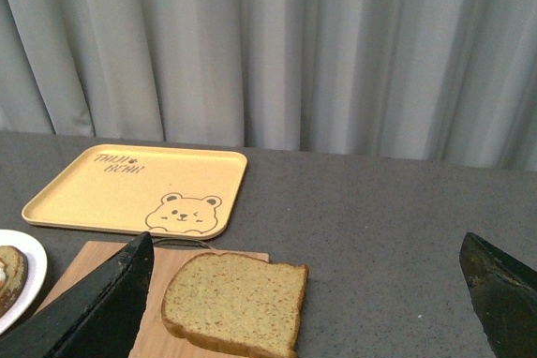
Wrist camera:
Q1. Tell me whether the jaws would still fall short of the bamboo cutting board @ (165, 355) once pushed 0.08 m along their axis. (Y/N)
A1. Y

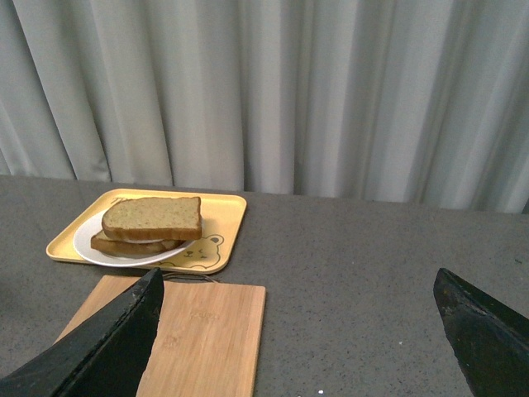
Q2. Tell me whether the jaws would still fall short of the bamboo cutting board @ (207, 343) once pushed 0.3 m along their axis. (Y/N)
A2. N

